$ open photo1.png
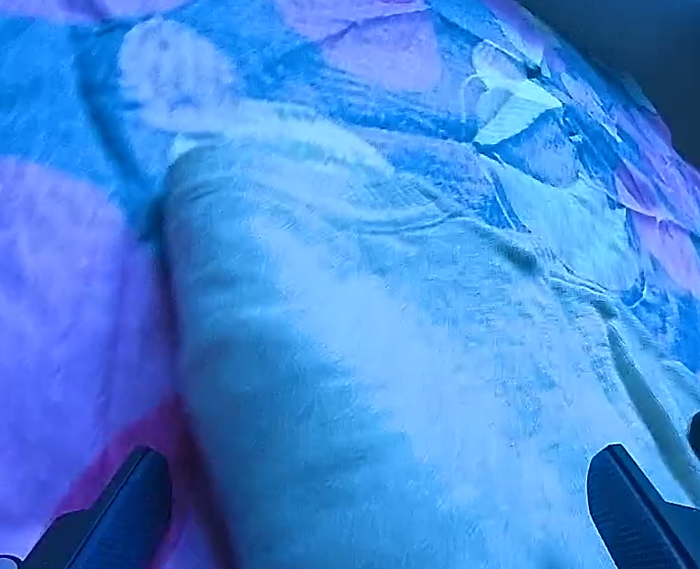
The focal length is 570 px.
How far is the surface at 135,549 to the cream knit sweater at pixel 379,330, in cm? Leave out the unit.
6.7
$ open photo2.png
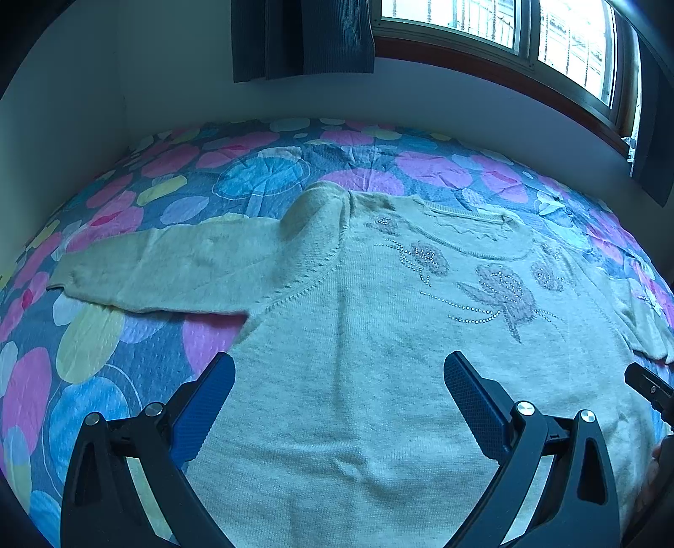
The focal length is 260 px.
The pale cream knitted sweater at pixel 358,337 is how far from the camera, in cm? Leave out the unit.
18.7
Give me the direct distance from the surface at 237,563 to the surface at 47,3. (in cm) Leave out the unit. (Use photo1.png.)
17.3
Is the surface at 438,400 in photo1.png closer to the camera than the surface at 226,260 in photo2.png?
yes
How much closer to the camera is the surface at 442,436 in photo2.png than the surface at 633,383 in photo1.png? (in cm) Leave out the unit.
5.4
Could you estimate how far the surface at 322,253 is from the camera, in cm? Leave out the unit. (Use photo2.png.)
24.8
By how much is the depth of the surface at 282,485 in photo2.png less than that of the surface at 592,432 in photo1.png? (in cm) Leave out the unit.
4.5
